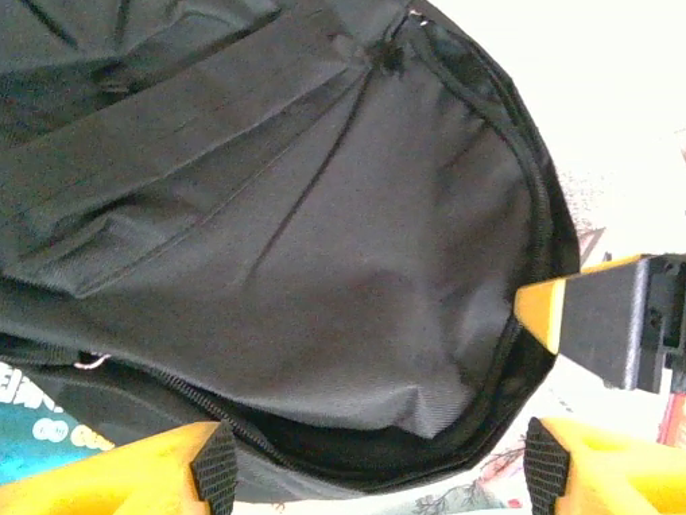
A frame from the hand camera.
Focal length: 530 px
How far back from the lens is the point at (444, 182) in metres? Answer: 0.330 meters
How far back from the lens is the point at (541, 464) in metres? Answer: 0.085 meters
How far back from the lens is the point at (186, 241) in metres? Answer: 0.243 meters
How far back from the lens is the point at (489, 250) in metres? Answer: 0.306 meters
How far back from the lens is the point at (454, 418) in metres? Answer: 0.242 meters
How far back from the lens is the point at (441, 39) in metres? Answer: 0.350 meters
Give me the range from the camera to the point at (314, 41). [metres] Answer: 0.304 meters
